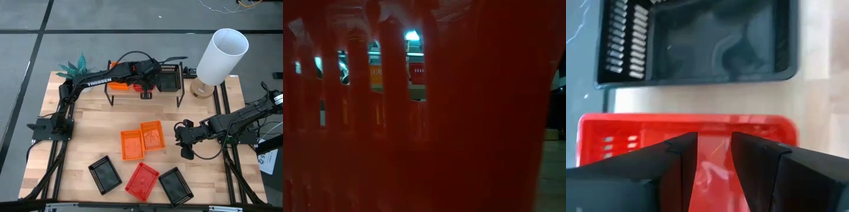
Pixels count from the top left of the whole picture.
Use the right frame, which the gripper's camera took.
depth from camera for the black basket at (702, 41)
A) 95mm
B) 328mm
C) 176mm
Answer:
B
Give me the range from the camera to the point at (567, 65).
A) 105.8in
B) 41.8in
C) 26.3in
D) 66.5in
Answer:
D
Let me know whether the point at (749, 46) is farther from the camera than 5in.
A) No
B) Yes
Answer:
B
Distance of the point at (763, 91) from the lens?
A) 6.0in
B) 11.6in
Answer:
B
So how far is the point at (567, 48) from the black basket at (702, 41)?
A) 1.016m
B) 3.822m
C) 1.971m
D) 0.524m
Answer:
C
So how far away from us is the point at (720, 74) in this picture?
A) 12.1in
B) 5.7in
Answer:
A
